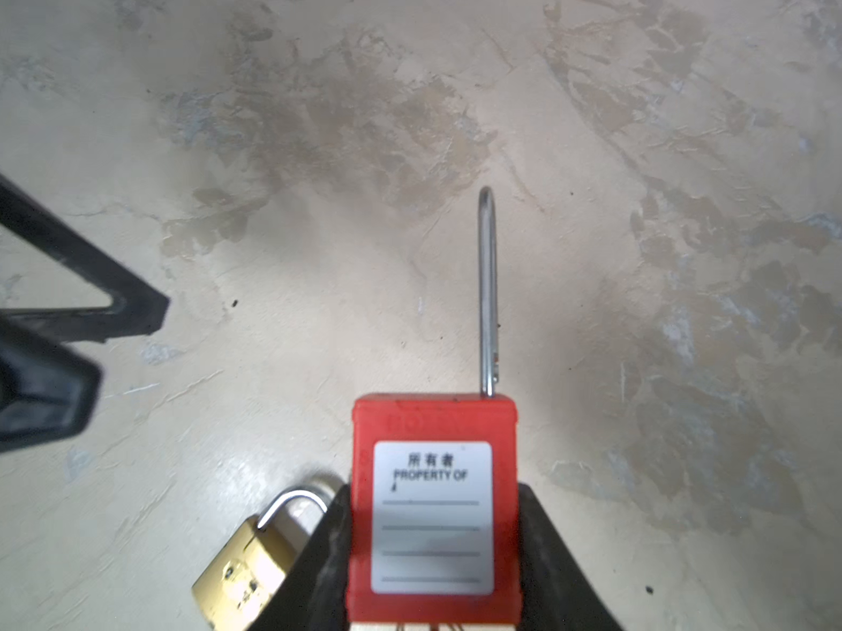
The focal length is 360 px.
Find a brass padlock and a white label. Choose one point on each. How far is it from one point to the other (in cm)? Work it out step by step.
Brass padlock: pixel (238, 583), depth ≈ 17.1 cm
White label: pixel (434, 478), depth ≈ 8.0 cm
Gap across the image ≈ 12.8 cm
Depth gap = 17.1 − 8.0 = 9.1 cm
Straight-line distance = √(gap across the image² + depth gap²) = √(12.8² + 9.1²) = 15.7 cm
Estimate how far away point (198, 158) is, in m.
0.24
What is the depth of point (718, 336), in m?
0.19
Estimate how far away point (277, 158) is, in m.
0.24
